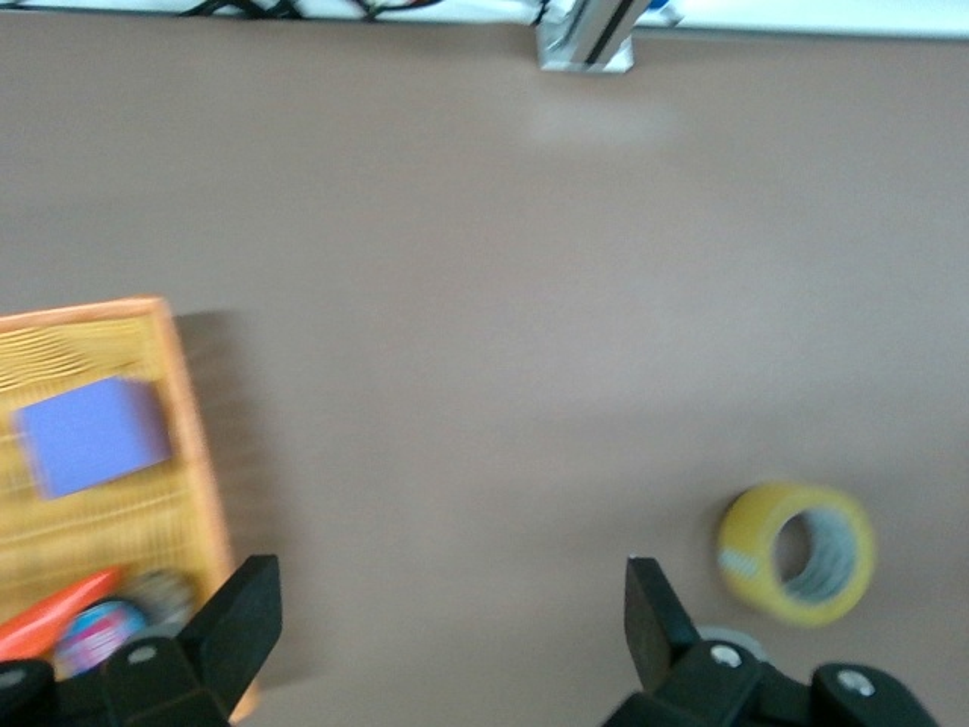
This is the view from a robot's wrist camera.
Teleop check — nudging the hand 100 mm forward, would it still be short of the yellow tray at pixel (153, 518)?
Yes.
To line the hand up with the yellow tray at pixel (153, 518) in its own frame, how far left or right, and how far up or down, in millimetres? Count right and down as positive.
[-235, 69]
